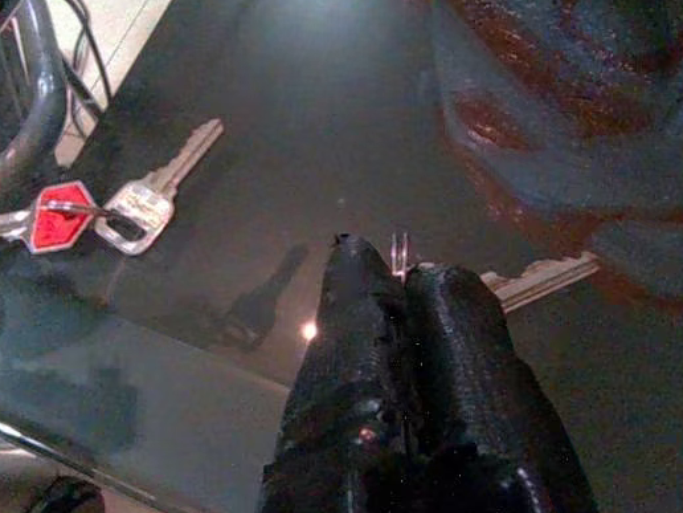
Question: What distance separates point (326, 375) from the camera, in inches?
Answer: 2.5 in.

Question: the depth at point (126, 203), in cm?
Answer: 16.9 cm.

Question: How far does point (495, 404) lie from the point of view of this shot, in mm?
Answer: 61 mm.

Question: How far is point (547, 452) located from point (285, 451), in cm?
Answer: 2.9 cm.

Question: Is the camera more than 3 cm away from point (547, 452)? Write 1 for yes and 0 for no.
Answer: 1

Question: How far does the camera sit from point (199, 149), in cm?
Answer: 17.6 cm.

